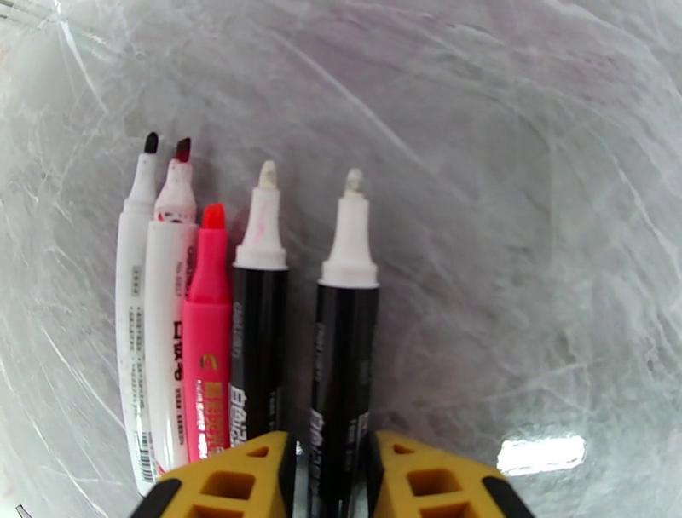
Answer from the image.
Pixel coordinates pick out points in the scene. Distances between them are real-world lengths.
the spot at x=156, y=395 ↔ the spot at x=407, y=302 distance	3.1 inches.
d(the spot at x=471, y=471, the spot at x=342, y=271)	2.1 inches.
depth at the spot at x=523, y=171	3.1 inches.
estimated depth of the spot at x=307, y=376	3.8 inches.
the spot at x=229, y=13 depth value	3.8 inches.
nearest to cam (the spot at x=156, y=395|the spot at x=471, y=471)	The spot at x=471, y=471.
